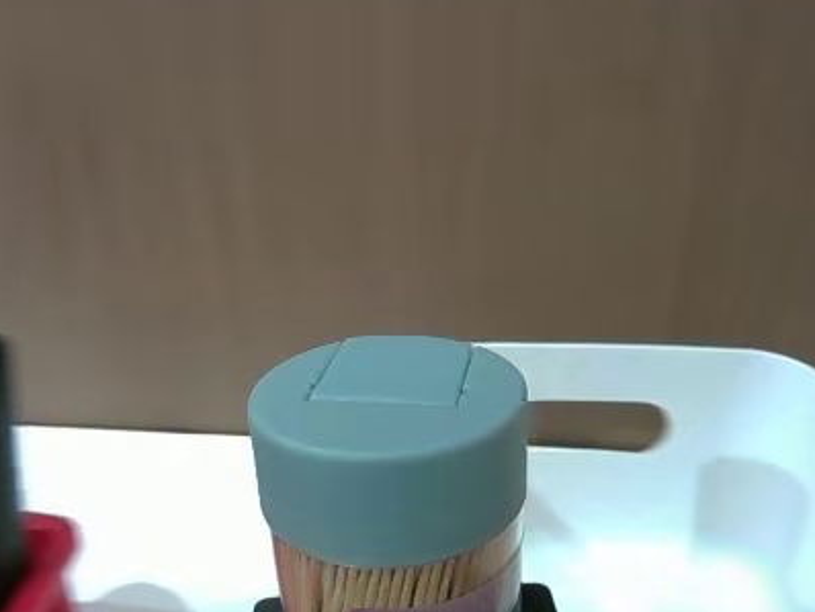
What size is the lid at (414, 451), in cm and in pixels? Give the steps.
Actual size ≈ 4.2 cm
Opposite edges: (254, 451), (525, 451)
Size in the image = 525 − 254 = 271 px
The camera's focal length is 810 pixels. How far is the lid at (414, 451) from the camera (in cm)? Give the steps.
Depth = focal length × actual size / size in the image = 810 × 4.2 / 271 = 12.6 cm
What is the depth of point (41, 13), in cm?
39.7
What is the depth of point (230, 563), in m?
0.42
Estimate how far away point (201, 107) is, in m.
0.41
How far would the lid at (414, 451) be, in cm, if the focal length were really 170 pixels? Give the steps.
Depth = focal length × actual size / size in the image = 170 × 4.2 / 271 = 2.6 cm
